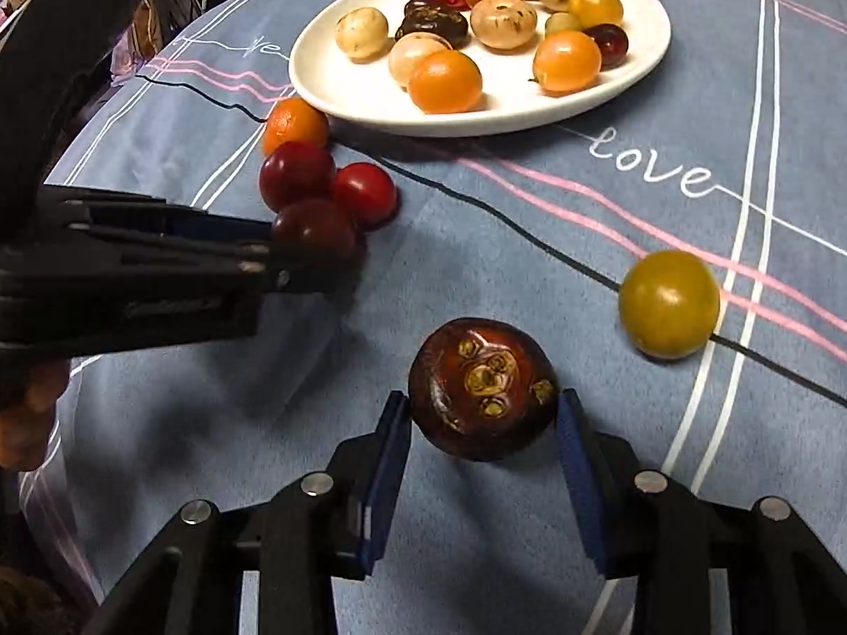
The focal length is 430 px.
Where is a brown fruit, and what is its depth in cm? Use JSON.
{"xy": [482, 380], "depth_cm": 11.2}
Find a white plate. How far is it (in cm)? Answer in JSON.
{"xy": [342, 88], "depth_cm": 24.8}
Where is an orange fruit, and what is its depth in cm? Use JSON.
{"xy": [447, 81], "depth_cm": 19.5}
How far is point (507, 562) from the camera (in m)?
0.127
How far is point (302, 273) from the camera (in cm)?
14.7
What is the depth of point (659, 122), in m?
0.206
